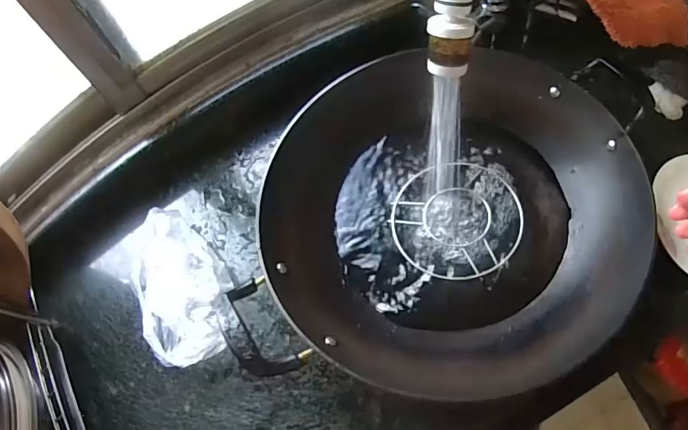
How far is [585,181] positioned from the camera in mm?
560

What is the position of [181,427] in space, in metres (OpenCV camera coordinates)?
(-0.210, 0.245, 0.541)

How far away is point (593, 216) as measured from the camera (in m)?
0.537

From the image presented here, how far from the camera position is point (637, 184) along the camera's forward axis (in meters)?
0.495

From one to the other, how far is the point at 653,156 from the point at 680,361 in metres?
0.628

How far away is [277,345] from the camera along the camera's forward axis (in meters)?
0.559

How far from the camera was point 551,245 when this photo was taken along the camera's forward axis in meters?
0.577

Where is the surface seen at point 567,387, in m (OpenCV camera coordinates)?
(0.257, 0.194, 0.498)

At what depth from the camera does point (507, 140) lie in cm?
64.3

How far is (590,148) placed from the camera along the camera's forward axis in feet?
1.829

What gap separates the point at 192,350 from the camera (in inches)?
21.43

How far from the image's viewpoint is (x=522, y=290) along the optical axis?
1.780ft

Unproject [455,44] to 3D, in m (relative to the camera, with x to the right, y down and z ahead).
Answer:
(0.099, -0.170, 0.451)
